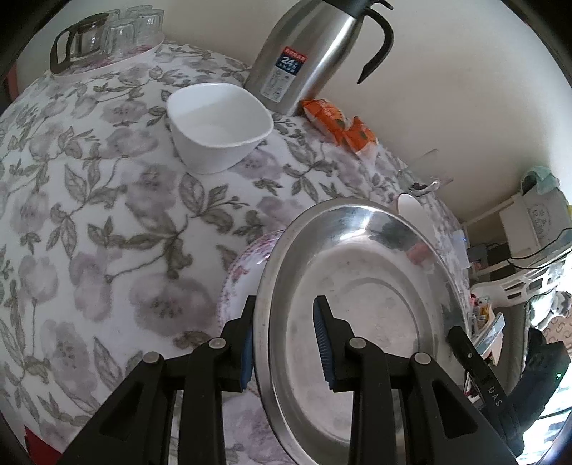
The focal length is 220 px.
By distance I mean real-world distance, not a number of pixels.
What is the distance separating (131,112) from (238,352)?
1.036 ft

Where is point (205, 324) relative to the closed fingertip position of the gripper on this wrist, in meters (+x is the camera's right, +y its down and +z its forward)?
(-0.071, 0.035, 0.047)

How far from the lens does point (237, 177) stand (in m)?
0.243

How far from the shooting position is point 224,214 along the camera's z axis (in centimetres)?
21.9

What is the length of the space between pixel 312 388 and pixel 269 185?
220 mm

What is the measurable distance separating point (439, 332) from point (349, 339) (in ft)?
0.590

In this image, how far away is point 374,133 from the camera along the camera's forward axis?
1.544 ft

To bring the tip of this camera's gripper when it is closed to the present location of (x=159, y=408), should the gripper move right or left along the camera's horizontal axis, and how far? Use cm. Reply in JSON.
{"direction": "left", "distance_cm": 4.2}

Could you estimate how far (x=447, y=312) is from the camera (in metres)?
0.186

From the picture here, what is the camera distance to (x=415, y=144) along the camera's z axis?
46.0 centimetres

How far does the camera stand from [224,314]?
6.61 inches

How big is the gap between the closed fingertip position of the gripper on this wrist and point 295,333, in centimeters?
2.6

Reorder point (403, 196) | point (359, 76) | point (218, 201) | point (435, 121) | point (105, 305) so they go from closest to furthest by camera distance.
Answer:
point (105, 305), point (218, 201), point (403, 196), point (359, 76), point (435, 121)

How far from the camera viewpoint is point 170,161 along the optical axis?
208mm

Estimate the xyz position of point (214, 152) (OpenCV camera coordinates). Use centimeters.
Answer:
(-6.4, -8.5, 18.0)

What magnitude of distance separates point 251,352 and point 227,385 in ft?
0.075

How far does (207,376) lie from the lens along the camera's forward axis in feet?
0.202

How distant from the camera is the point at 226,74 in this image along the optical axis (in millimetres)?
305

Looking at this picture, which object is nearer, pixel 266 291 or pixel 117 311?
pixel 266 291

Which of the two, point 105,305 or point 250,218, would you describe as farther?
point 250,218

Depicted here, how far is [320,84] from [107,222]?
0.352m

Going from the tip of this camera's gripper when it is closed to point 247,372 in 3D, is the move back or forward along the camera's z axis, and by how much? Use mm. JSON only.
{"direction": "back", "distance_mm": 53}

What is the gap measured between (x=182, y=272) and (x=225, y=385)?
0.453ft

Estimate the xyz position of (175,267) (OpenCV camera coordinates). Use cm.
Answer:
(-10.0, 1.9, 18.1)

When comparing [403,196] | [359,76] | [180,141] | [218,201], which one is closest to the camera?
[180,141]

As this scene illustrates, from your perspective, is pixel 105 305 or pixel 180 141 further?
pixel 180 141

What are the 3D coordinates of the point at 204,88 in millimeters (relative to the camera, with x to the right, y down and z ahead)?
(-94, -183, 194)
